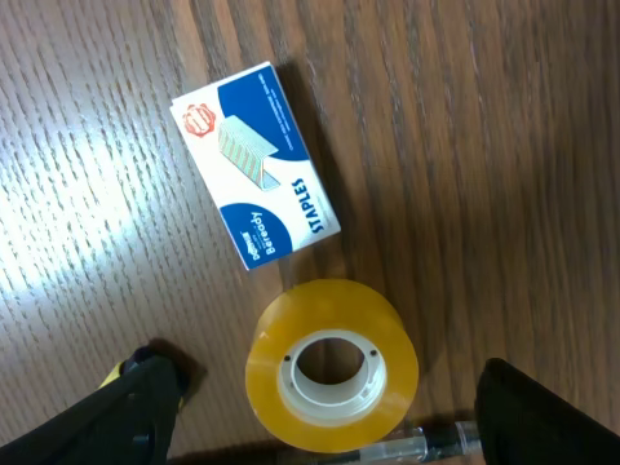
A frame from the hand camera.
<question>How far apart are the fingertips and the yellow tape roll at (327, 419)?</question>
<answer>around 5 cm</answer>
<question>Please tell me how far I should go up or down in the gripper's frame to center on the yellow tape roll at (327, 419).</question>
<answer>down: 4 cm</answer>
